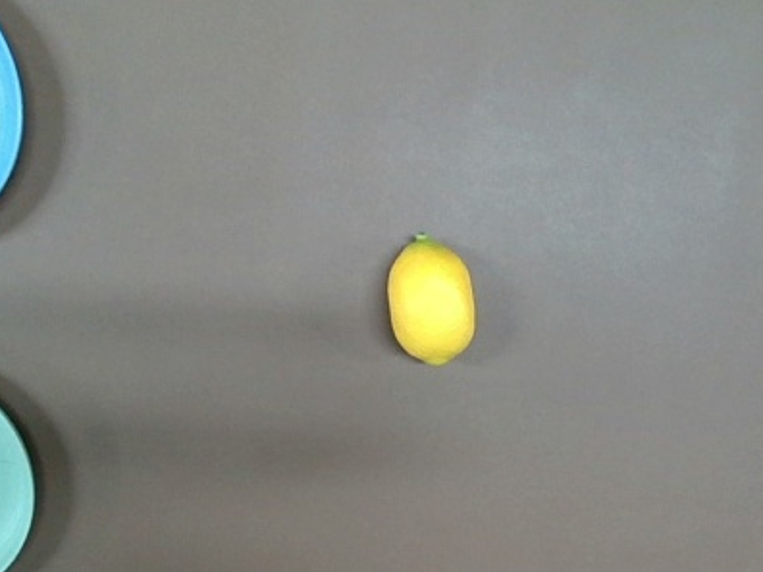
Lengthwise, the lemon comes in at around 87mm.
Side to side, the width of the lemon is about 60mm.
